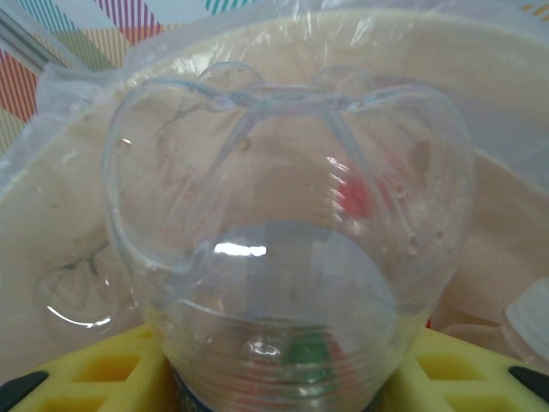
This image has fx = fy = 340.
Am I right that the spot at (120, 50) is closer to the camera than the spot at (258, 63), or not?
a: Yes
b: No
b

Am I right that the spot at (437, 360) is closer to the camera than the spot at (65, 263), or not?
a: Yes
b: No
a

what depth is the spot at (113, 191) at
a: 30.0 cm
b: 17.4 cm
b

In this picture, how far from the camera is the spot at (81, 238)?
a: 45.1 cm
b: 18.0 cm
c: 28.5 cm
b

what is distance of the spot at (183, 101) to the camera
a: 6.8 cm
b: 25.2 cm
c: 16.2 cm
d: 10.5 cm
c

